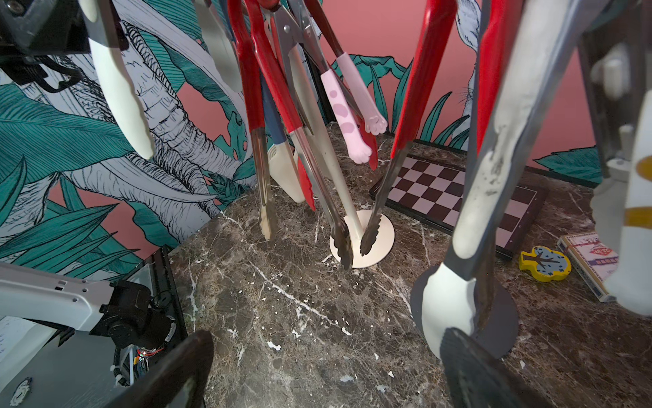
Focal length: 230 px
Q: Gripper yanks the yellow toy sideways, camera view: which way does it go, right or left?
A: left
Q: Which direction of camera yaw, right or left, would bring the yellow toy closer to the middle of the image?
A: right
